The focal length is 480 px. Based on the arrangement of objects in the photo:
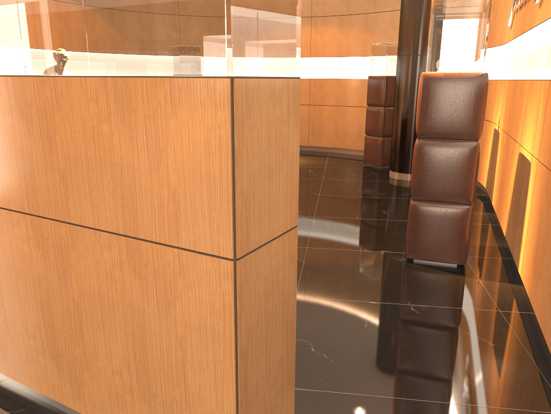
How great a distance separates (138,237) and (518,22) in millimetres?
4591

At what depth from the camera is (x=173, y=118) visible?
4.54 ft

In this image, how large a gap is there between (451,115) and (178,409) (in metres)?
2.82

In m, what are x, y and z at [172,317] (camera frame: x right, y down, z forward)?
(-0.34, 0.36, 1.57)

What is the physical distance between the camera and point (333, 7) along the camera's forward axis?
9015mm

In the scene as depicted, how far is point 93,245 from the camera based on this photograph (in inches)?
66.5

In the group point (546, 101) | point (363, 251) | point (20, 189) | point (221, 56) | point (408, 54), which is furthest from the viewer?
point (408, 54)

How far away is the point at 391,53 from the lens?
7.55 m

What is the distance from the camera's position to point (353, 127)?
30.6 feet

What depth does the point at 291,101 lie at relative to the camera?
5.09 feet

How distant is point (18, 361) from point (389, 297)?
88.6 inches

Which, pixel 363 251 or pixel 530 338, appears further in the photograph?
pixel 363 251

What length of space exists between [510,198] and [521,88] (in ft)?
3.12

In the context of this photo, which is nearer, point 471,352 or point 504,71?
point 471,352

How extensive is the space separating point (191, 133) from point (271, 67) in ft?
1.03

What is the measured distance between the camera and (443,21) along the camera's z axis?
341 centimetres

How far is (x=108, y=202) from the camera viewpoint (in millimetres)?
1602

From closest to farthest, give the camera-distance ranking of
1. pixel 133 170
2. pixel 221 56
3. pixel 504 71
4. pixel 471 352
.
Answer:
pixel 221 56 < pixel 133 170 < pixel 471 352 < pixel 504 71

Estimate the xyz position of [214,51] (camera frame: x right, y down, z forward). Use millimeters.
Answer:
(-162, -413, 1270)

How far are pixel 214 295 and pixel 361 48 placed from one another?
829 centimetres

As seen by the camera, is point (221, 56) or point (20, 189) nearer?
point (221, 56)

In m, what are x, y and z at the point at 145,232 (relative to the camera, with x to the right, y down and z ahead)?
(-0.42, 0.08, 1.54)

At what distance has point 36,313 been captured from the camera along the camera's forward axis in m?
1.97
